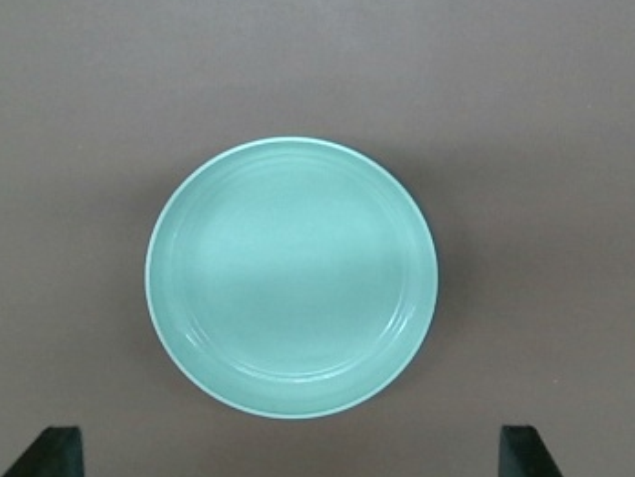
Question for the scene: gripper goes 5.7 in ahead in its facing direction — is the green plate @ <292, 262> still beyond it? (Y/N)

Y

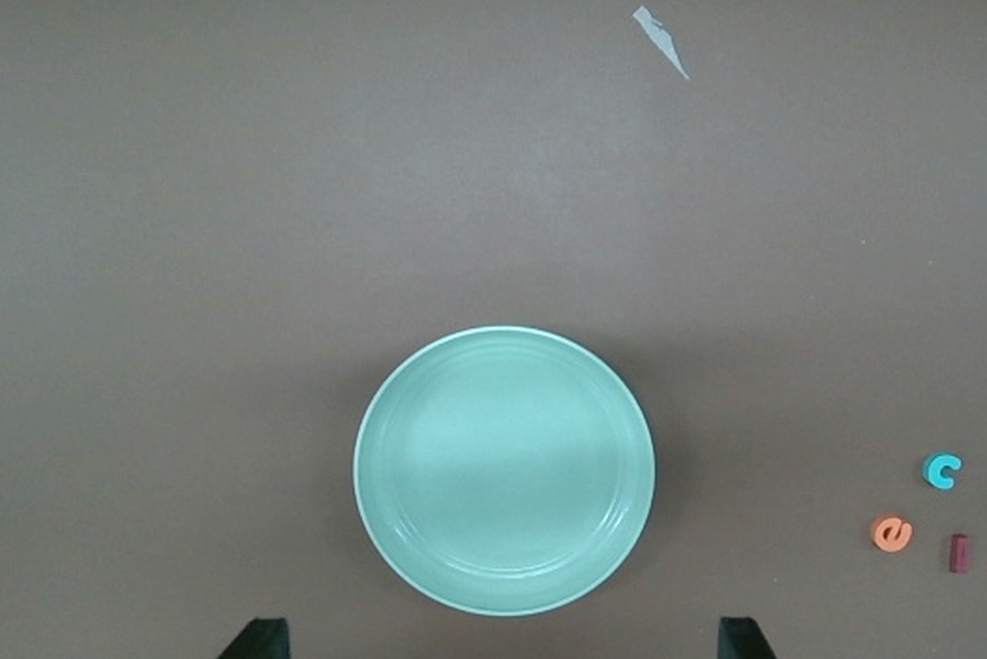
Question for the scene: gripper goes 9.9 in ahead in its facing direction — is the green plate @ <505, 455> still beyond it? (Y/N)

Y

